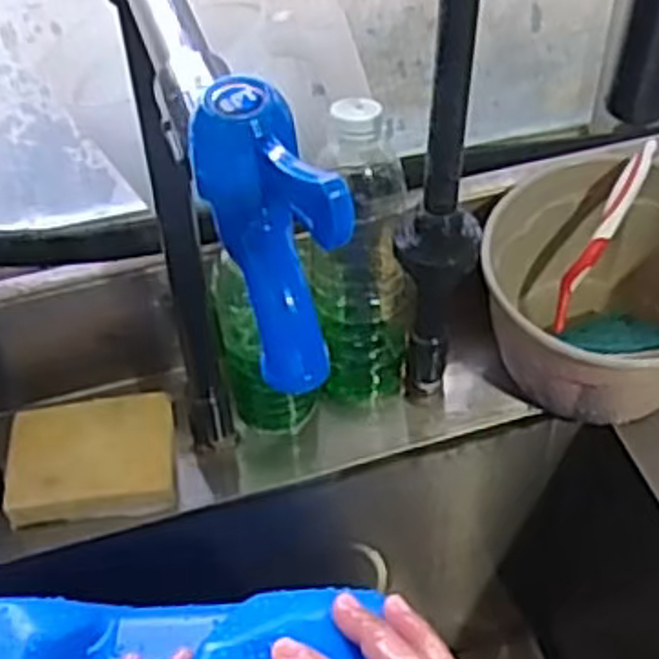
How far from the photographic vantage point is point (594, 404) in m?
0.646

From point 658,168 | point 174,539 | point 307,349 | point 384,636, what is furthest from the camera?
point 174,539

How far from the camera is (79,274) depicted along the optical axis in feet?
2.179

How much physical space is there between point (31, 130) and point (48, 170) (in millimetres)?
35

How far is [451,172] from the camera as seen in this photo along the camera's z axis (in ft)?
1.836

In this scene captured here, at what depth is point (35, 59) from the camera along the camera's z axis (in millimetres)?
687

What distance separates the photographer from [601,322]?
700 mm

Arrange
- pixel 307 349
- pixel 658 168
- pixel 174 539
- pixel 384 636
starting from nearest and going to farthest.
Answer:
pixel 307 349 < pixel 384 636 < pixel 658 168 < pixel 174 539

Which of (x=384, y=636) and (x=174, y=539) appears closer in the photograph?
(x=384, y=636)

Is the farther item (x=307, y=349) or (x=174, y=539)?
(x=174, y=539)

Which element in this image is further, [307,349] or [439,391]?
[439,391]

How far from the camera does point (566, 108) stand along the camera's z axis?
0.843 meters

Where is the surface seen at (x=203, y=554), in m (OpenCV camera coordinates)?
(-0.113, 0.203, 0.924)

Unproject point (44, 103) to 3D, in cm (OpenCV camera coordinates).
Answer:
(-19.5, -15.6, 71.0)

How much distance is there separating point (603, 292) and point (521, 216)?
108 millimetres

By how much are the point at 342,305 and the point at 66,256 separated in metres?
0.182

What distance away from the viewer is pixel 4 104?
707 millimetres

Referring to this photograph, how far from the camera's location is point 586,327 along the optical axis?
27.39 inches

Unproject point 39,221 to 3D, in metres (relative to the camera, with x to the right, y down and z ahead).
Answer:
(-0.218, -0.081, 0.779)

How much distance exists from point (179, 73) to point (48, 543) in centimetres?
42.9

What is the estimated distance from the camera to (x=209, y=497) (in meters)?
0.715

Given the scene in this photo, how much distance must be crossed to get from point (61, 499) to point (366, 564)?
0.433 meters

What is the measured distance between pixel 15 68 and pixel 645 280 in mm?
464
